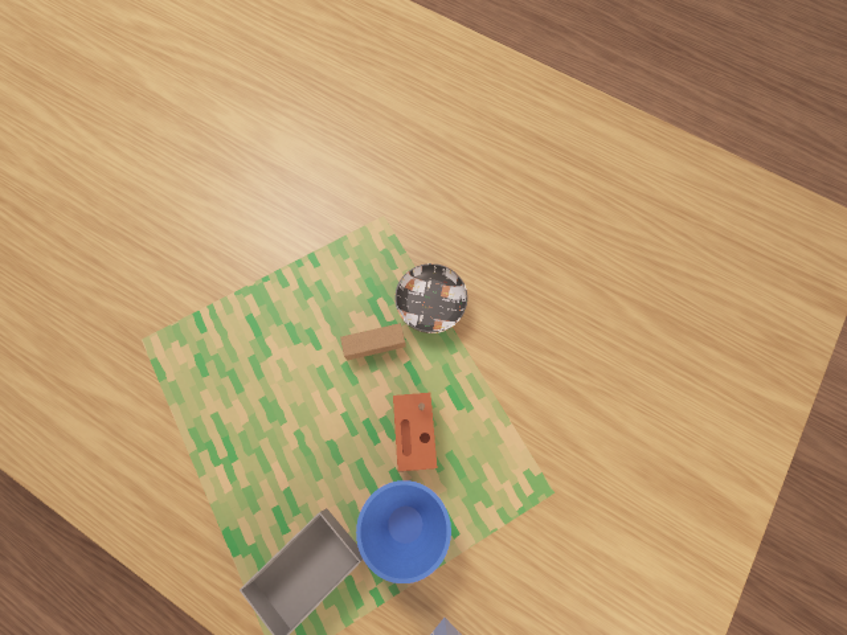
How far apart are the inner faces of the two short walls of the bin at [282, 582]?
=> about 114 mm
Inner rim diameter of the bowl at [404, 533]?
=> about 97 mm
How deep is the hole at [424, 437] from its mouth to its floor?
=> about 13 mm
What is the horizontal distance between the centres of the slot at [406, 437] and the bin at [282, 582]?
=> about 191 mm
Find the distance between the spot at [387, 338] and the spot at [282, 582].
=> about 319 mm
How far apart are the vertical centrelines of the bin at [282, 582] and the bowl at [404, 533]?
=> about 125 mm
